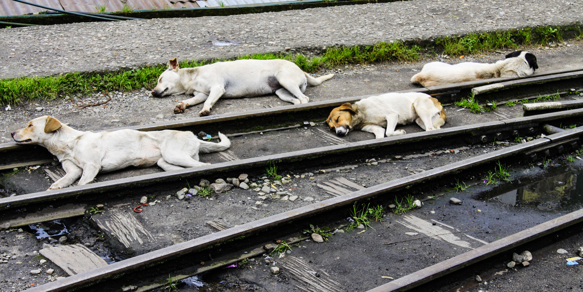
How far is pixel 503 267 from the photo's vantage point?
347 centimetres

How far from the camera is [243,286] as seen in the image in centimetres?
334

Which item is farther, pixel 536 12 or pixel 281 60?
pixel 536 12

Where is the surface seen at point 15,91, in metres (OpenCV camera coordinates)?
(-4.16, -0.82, 6.53)

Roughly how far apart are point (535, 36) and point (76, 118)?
9842 mm

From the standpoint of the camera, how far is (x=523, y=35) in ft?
32.7

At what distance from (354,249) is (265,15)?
7.69 metres

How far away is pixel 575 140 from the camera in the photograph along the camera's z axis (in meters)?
5.57

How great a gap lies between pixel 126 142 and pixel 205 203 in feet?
4.13

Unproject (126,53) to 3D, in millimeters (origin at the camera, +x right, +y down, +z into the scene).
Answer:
(-3032, -1704, 7992)

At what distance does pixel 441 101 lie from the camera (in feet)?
22.6

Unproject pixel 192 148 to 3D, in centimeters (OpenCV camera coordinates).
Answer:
(-113, 3, 495)

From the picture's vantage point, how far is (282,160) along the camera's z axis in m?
4.89

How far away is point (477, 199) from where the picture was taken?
180 inches

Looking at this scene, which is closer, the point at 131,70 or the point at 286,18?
the point at 131,70

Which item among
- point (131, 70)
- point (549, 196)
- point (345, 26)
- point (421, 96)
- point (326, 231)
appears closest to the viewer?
point (326, 231)

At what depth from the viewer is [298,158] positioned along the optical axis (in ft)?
16.2

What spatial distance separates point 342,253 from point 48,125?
3.41 meters

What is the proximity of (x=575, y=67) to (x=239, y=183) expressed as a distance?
7.37m

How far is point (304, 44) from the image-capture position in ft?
28.8

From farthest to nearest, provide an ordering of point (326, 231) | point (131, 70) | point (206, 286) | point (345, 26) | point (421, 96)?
point (345, 26)
point (131, 70)
point (421, 96)
point (326, 231)
point (206, 286)

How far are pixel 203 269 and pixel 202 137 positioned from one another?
95.7 inches

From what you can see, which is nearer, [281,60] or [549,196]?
[549,196]
